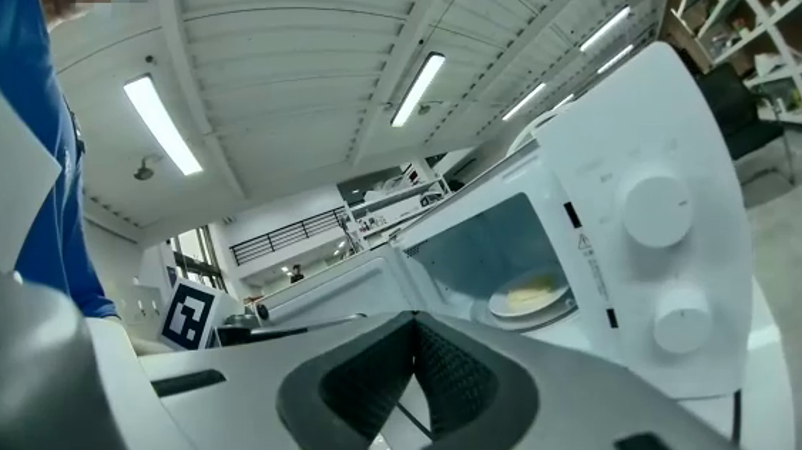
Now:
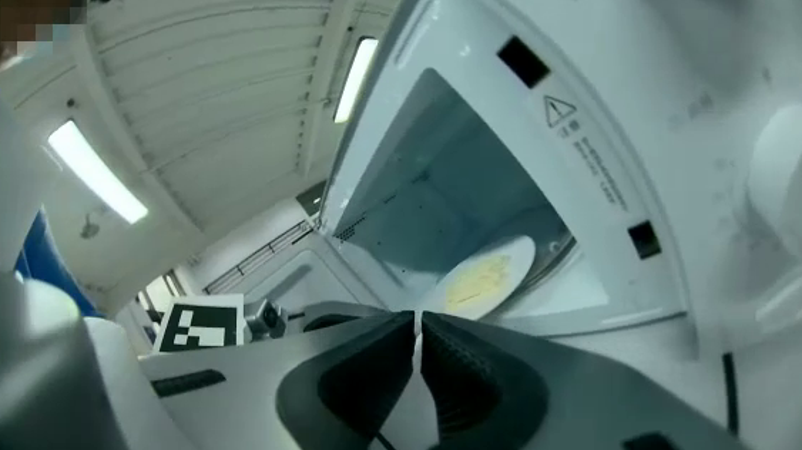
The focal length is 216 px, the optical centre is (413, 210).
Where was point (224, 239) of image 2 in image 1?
[263, 210]
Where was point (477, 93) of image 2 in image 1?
[546, 218]
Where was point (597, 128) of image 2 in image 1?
[601, 259]
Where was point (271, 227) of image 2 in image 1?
[307, 206]
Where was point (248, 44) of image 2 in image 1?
[326, 40]
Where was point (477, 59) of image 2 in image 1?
[552, 202]
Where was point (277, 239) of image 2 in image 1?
[310, 219]
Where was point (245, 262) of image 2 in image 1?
[276, 233]
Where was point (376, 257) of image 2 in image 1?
[430, 273]
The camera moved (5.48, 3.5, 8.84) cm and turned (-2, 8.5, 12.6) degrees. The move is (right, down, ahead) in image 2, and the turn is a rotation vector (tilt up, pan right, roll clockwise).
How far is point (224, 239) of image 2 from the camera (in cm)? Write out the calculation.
In image 1: (263, 210)
Lens distortion: too large to triangulate
Estimated depth ≈ 318.0 cm
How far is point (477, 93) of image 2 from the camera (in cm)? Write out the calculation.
In image 1: (546, 218)
Lens distortion: too large to triangulate
Estimated depth ≈ 9.4 cm
